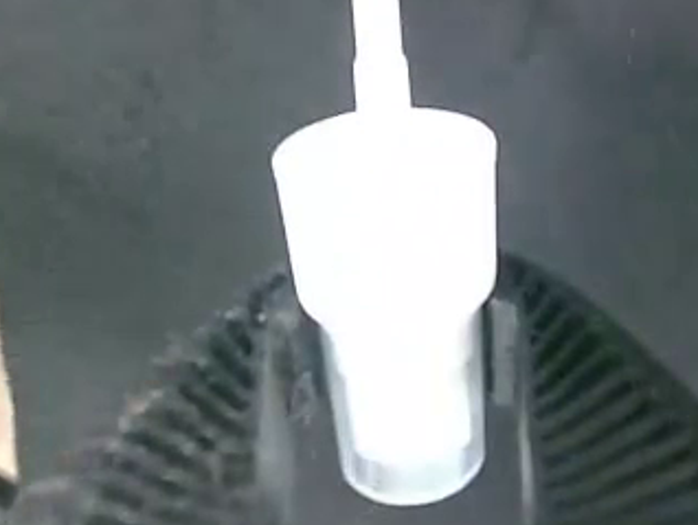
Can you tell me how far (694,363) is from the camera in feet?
0.638

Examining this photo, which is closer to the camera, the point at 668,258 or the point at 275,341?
the point at 275,341

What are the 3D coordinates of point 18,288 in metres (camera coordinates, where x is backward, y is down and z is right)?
(-0.199, 0.004, -0.062)

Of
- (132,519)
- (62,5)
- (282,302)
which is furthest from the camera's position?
(62,5)

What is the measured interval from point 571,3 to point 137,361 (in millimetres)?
110

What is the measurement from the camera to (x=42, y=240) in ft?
0.631

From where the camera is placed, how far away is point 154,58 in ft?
0.560

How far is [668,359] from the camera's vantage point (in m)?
0.194

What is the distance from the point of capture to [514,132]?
0.172 m

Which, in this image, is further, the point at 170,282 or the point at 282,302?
the point at 170,282

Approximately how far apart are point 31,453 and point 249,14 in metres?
0.108

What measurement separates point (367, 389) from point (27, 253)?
3.73 inches

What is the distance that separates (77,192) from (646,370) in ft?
0.380

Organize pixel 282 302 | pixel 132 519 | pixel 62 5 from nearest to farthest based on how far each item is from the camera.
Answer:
pixel 132 519, pixel 282 302, pixel 62 5

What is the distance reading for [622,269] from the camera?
18.4 cm

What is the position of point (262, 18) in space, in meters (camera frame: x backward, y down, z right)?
(-0.165, -0.040, -0.014)

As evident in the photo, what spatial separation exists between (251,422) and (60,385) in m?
0.116

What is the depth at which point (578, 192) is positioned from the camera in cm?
17.7

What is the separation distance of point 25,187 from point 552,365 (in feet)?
0.370

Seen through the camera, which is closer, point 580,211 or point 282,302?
point 282,302

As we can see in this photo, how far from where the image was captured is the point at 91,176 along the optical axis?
0.184 meters

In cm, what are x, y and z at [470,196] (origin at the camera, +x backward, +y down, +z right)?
(-11.4, -0.8, 1.4)

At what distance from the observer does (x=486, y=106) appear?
0.555ft
